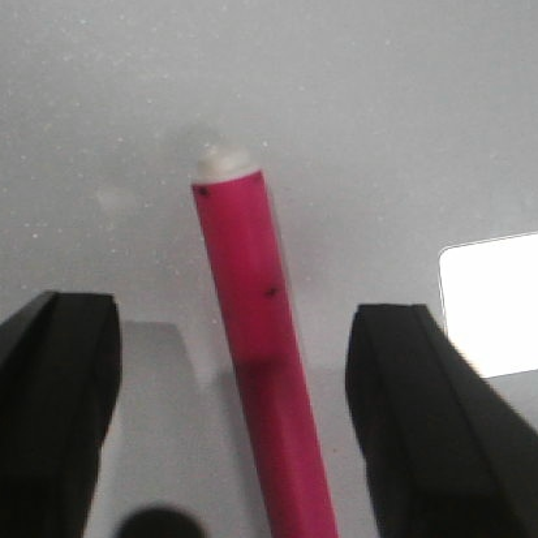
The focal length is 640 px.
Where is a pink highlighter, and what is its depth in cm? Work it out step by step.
Position in the image: (229, 185)
Endpoints: (231, 353), (296, 339)
Size in pixels = √((296 - 231)² + (353 - 339)²) = 66 px
Real size ≈ 1.4 cm
Depth = focal length × real size / size in pixels = 640 × 1.4 / 66 = 13.6 cm
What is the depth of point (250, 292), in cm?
13.3
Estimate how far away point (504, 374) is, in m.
0.150
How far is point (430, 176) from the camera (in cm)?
14.4
